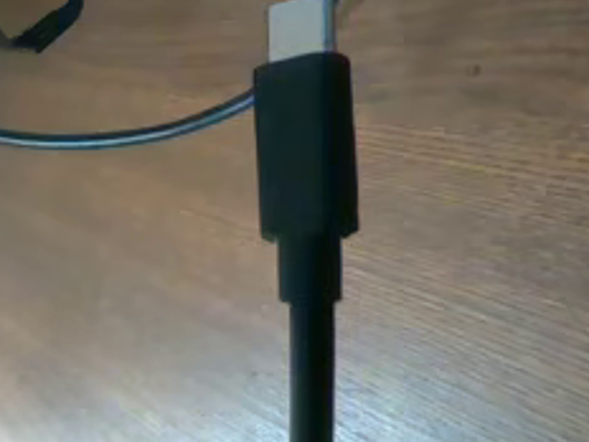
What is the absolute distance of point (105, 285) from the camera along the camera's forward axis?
0.473 metres

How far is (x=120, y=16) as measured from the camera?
511 millimetres

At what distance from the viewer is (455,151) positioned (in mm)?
278

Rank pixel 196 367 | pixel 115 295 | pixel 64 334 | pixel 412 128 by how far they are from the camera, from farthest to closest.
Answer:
pixel 64 334, pixel 115 295, pixel 196 367, pixel 412 128

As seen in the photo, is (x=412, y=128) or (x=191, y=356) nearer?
(x=412, y=128)

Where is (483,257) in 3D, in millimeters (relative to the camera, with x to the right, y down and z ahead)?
(60, 12, 261)

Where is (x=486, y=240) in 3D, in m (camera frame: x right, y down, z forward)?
(0.061, 0.006, 0.262)

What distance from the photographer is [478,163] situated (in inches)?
10.60

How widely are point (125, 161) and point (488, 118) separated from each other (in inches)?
10.25

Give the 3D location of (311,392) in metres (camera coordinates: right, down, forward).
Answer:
(0.002, 0.018, 0.087)

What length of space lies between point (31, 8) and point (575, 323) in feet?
1.726

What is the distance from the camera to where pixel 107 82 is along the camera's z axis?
51.1 cm

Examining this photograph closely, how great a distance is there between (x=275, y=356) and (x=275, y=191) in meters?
0.258

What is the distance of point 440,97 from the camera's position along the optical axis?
0.943 feet

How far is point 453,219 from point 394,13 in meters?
0.088

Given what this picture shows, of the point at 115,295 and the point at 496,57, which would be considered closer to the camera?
the point at 496,57

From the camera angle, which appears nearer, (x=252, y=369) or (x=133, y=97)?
(x=252, y=369)

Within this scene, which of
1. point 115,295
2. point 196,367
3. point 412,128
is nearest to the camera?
point 412,128

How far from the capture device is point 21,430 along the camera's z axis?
0.538 meters

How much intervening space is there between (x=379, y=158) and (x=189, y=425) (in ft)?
0.528

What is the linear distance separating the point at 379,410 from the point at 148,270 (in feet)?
0.609

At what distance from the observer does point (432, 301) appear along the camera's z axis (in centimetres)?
27.6

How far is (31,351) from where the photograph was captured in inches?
21.46
